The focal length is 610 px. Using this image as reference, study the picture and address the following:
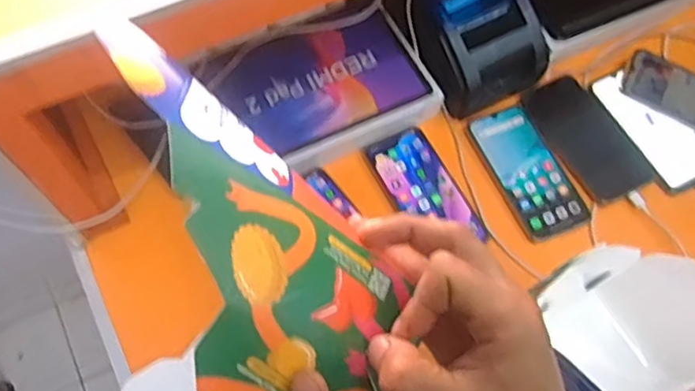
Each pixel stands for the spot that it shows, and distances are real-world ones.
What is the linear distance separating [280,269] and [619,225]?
25.33 inches

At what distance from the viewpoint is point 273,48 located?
0.767 meters

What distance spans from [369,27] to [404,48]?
0.052 metres

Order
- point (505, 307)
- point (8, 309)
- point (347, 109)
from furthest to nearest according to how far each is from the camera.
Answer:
point (8, 309)
point (347, 109)
point (505, 307)

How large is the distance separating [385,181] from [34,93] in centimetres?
40.7

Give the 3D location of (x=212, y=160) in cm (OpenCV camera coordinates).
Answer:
(-5.7, -1.5, 25.5)

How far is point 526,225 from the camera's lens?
73.8 centimetres

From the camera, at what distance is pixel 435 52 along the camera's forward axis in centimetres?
76.7

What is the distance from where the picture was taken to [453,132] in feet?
2.612

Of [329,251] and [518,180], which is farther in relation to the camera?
[518,180]

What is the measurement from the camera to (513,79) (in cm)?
79.0

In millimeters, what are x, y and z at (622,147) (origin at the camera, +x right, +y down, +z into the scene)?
(337, -58, 803)

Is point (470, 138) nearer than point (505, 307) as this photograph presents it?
No

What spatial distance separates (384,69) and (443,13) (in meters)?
0.092

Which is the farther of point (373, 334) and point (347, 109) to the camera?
point (347, 109)

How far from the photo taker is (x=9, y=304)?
139.3cm

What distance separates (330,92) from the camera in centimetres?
75.1

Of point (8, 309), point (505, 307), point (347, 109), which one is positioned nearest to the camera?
point (505, 307)

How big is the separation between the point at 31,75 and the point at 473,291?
37.7 centimetres

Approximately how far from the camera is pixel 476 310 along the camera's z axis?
0.261 m

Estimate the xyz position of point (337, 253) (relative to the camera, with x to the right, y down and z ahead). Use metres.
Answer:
(-0.005, 0.026, 0.279)

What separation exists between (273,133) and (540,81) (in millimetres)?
349

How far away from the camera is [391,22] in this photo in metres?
0.796
